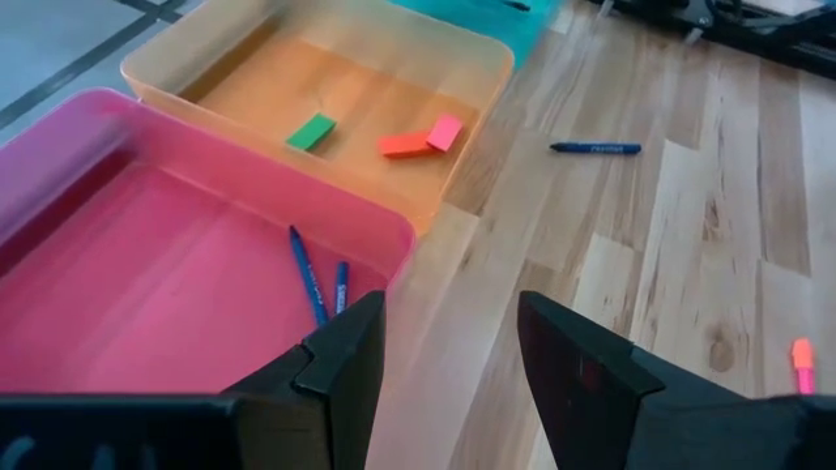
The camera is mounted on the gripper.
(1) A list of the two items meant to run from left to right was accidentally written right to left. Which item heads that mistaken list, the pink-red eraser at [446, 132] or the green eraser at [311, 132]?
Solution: the pink-red eraser
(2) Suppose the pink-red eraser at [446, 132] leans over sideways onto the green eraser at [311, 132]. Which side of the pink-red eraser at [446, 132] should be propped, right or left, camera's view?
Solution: left
